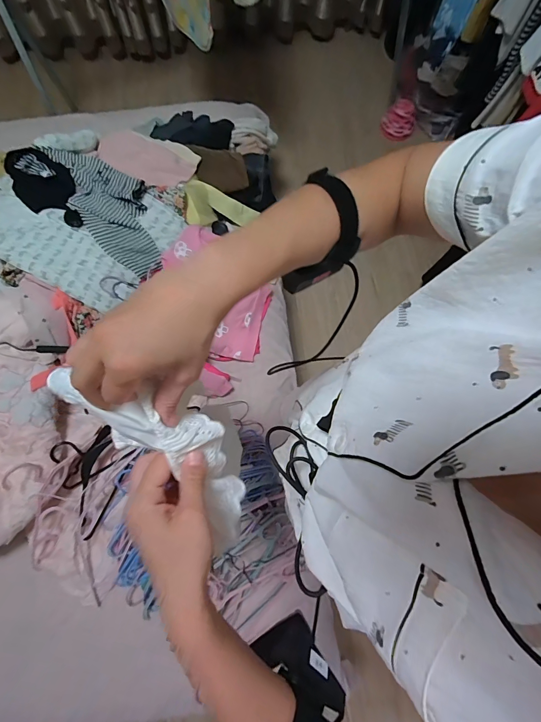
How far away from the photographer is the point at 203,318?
0.260 metres

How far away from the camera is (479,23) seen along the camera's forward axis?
1.156 m

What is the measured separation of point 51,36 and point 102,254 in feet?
5.701

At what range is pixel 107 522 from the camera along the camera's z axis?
0.853 metres

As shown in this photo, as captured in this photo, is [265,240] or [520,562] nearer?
[520,562]

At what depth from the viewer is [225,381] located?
0.937m

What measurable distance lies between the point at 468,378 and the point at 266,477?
71.1 centimetres

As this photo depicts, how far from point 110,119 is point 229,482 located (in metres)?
1.352

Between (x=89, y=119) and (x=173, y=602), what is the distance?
1.470 m

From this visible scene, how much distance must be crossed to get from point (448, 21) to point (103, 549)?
1940 millimetres

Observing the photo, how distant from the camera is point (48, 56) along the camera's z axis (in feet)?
5.784

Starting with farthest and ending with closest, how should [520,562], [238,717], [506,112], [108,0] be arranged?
[108,0] → [506,112] → [238,717] → [520,562]

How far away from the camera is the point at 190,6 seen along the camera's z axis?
1.092 meters

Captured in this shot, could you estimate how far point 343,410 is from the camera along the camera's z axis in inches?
12.15

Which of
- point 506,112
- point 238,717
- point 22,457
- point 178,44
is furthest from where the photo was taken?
point 178,44

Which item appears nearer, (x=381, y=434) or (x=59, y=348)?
(x=381, y=434)

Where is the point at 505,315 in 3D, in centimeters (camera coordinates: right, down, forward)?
(15.9, -3.1, 23.4)

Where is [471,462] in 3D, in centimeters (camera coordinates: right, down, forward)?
(10.2, 5.1, 17.6)

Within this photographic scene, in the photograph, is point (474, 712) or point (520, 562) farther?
point (474, 712)

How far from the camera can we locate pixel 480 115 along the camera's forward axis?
3.823 ft

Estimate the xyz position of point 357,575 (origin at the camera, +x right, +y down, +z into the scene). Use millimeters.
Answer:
(69, 169, 273)

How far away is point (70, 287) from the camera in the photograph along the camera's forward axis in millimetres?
760

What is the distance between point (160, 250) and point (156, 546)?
0.759m
